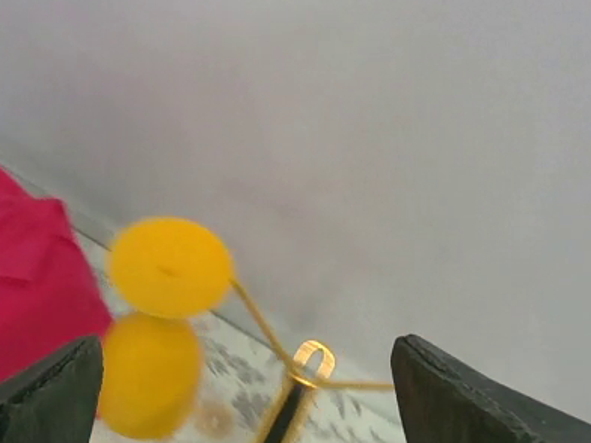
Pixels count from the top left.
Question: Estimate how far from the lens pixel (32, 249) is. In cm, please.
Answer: 50.3 cm

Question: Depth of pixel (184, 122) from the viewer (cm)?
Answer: 55.1 cm

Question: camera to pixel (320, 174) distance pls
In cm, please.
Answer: 51.7 cm

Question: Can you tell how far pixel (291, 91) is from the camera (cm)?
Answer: 47.8 cm

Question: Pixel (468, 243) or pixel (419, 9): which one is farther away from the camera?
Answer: Pixel (468, 243)

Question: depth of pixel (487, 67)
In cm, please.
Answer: 40.4 cm

